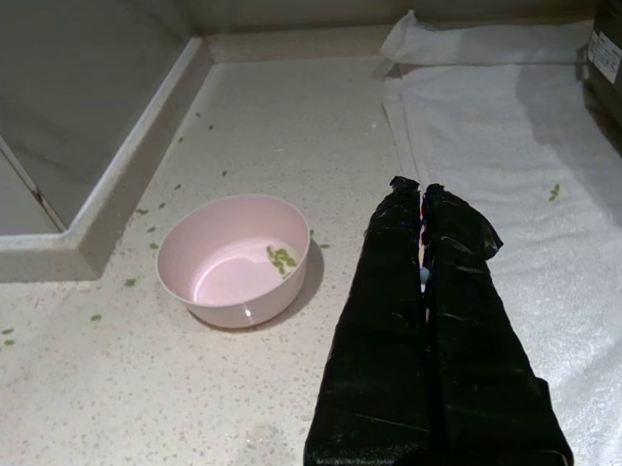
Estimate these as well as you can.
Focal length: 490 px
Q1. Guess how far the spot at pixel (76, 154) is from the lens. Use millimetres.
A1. 450 millimetres from the camera.

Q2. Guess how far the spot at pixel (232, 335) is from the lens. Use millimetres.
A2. 382 millimetres from the camera.

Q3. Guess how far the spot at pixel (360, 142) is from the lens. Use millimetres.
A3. 537 millimetres from the camera.

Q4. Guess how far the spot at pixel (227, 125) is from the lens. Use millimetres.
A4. 600 millimetres from the camera.

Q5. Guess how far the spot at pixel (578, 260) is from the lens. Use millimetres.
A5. 372 millimetres from the camera.

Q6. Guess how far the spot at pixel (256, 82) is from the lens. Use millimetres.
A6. 666 millimetres from the camera.

